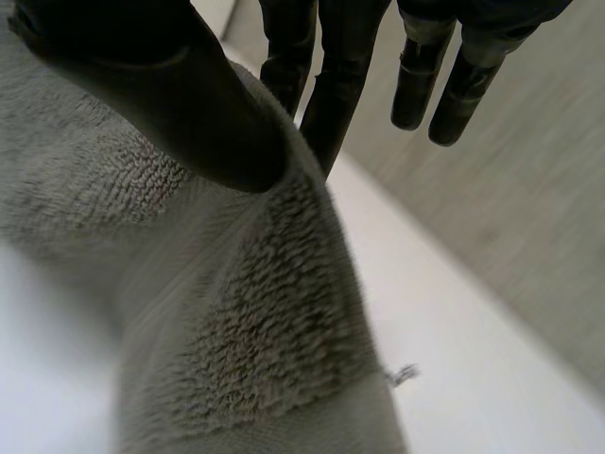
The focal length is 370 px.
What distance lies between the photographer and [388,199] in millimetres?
685

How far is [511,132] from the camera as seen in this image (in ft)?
1.78

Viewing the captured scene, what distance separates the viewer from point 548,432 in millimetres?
432

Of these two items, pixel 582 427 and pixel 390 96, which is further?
pixel 390 96

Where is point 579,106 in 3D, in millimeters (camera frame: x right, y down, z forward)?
(371, -156, 488)

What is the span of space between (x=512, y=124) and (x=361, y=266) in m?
0.31

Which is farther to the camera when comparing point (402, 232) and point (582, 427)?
point (402, 232)

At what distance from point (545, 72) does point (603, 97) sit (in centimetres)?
7.8

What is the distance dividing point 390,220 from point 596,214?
278 mm

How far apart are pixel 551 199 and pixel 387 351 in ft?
1.07

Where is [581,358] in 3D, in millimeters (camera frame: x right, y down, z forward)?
(393, 188, 513)

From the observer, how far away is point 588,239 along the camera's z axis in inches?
19.50

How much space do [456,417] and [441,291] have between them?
0.620 ft

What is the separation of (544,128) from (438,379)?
0.37 metres

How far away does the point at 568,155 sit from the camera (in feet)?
1.64

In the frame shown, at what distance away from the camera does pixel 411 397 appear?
1.279ft

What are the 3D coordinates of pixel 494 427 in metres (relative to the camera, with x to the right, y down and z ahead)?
(0.215, 0.224, 0.405)

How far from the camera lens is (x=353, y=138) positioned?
0.72 meters

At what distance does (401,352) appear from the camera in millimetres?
427

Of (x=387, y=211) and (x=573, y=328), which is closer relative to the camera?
(x=573, y=328)

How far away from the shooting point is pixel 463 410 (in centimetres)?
40.4
